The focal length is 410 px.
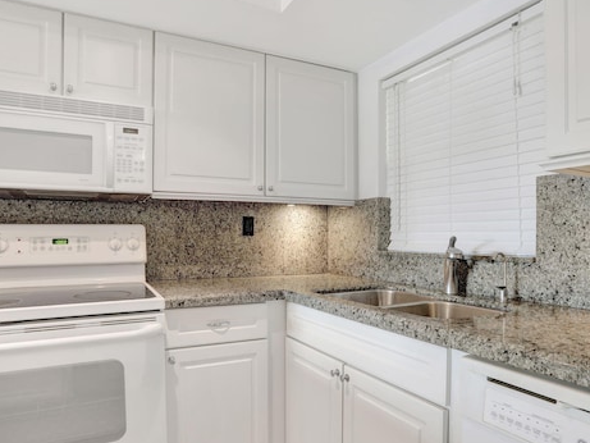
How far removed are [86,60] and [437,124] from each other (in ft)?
5.28

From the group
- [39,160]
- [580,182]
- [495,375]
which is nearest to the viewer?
[495,375]

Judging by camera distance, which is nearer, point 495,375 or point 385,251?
point 495,375

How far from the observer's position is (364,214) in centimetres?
235

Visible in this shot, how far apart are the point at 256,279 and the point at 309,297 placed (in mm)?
705

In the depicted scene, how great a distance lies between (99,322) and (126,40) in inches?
48.7

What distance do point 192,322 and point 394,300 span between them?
94cm

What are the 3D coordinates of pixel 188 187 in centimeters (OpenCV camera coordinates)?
(-51, -16, 194)

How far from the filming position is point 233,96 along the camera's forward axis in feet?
6.73

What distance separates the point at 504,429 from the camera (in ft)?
2.93

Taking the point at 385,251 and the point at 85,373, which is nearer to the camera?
the point at 85,373

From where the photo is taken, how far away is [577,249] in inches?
54.1

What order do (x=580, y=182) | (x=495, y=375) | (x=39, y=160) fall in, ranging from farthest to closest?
(x=39, y=160) > (x=580, y=182) > (x=495, y=375)

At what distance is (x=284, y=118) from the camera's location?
2179 mm

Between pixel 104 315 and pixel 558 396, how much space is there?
1.39 meters

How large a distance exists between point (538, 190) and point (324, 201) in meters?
1.07

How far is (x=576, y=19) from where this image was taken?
1.14 metres

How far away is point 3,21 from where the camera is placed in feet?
5.31

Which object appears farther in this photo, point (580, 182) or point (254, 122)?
point (254, 122)

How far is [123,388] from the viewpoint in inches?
58.3

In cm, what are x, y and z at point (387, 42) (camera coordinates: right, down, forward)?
(45, -87, 203)

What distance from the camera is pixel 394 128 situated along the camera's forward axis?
7.27 ft

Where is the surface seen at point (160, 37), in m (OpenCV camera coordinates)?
(-0.63, -0.85, 1.89)
